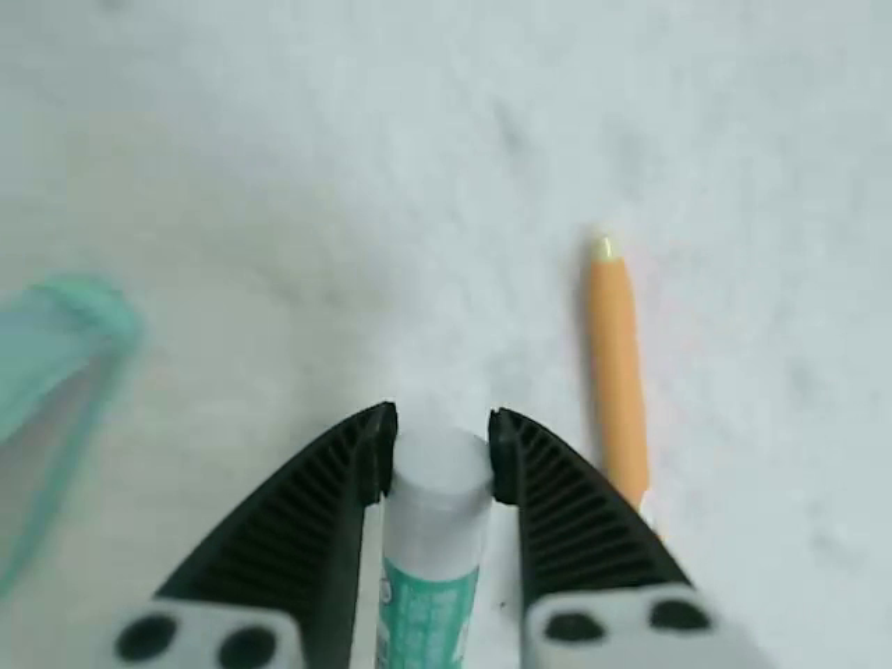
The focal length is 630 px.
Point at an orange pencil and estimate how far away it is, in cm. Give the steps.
Position in the image: (611, 303)
Endpoints: (595, 379), (638, 375)
Apparent size = sqrt((638 - 595)**2 + (379 - 375)**2) = 43 px
Physical size ~ 1.1 cm
Depth = focal length * physical size / apparent size = 630 * 1.1 / 43 = 16.1 cm
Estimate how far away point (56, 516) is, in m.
0.187
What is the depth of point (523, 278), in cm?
15.6
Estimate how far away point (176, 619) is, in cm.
7.8
